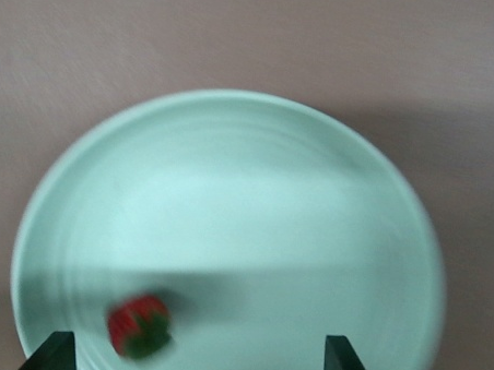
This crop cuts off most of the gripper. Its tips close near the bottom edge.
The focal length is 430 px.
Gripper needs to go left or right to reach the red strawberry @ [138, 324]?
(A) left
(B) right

A

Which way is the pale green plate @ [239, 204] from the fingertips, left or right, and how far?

right by 0.016 metres

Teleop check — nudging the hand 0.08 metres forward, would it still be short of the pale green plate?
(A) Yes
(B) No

B

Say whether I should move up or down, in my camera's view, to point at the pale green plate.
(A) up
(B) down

A

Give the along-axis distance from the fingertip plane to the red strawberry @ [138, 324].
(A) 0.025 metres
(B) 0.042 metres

B

